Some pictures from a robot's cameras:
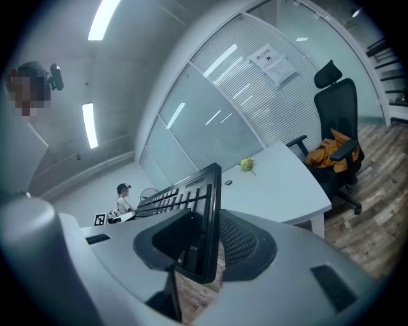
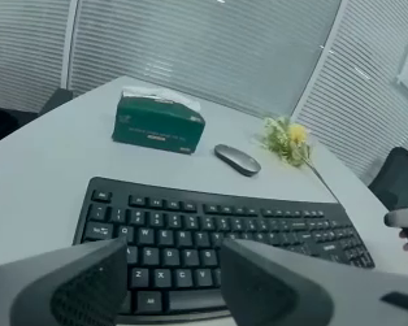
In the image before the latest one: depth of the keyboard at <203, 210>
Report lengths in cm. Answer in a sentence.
Along the camera's viewing axis, the keyboard at <203, 210> is 10.5 cm out.
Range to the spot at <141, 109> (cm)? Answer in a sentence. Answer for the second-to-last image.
The z-distance from the camera to the spot at <141, 109> is 182.5 cm.
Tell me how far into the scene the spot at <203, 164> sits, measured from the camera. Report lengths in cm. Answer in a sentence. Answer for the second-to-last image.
The spot at <203, 164> appears at a camera distance of 161.0 cm.
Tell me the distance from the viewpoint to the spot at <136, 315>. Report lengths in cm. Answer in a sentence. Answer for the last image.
The depth of the spot at <136, 315> is 12.8 cm.
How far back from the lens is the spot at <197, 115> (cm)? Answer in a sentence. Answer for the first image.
Looking through the camera, the spot at <197, 115> is about 129.7 cm away.
